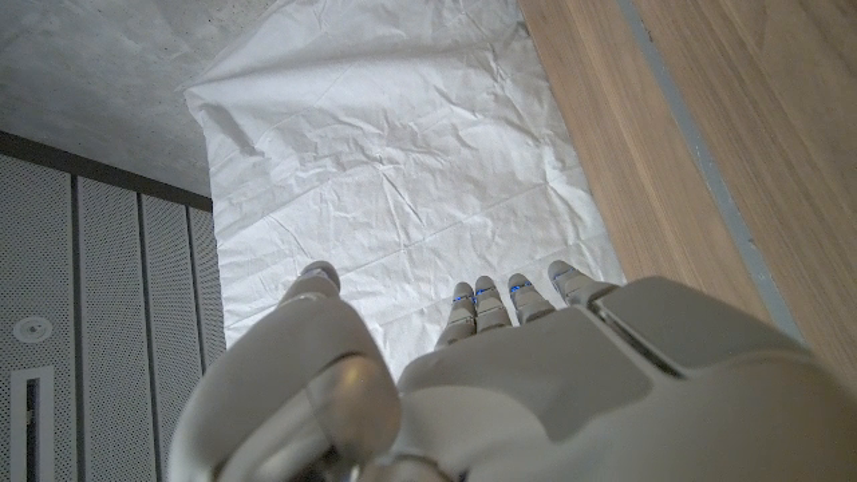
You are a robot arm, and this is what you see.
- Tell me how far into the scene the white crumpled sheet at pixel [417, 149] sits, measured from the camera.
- Estimated at 62.3 centimetres.
